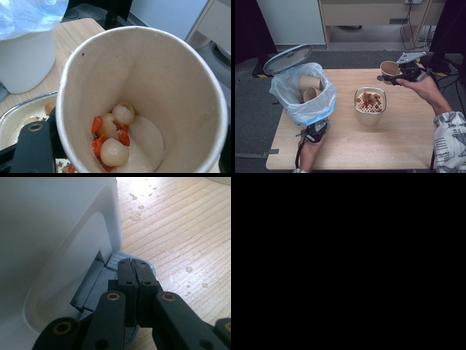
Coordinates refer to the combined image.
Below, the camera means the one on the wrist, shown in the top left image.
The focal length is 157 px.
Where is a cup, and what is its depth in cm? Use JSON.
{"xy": [141, 97], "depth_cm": 14.6}
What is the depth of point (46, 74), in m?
0.425
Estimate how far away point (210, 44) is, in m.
1.846
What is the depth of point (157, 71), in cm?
10.9
